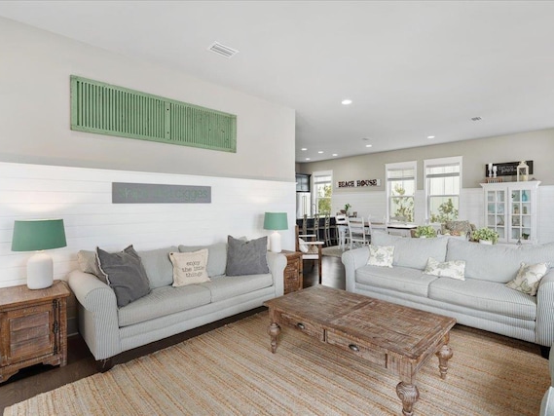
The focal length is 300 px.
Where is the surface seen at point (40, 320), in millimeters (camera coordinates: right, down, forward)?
(-1878, 889, 2416)

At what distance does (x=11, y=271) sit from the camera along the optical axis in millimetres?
2745

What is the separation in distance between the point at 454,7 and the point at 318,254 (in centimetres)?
363

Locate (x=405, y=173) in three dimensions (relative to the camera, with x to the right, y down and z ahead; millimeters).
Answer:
(3796, -1006, 8890)

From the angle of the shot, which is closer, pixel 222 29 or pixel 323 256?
pixel 222 29

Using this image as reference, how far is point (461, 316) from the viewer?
10.1 feet

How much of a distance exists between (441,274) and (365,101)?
2852 mm

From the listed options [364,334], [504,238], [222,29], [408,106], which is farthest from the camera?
[504,238]

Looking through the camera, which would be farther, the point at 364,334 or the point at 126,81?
the point at 126,81

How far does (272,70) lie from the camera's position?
3729 millimetres

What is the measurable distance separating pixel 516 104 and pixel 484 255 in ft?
10.1

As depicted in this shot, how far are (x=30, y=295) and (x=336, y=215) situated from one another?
8.55 meters

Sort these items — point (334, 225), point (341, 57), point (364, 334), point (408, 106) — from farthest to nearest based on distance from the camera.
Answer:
point (334, 225)
point (408, 106)
point (341, 57)
point (364, 334)

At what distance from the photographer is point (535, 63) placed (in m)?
3.47

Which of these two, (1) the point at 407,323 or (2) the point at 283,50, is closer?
(1) the point at 407,323

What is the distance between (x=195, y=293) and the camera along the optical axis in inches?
119

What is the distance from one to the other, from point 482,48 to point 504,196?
4.97 metres

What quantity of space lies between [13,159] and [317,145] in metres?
6.79

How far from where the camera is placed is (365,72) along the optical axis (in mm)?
3749

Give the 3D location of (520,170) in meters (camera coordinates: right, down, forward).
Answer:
(5.44, -0.83, 6.70)

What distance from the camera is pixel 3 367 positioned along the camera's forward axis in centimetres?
224

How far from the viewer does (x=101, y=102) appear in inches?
129

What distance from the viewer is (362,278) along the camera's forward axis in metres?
3.91
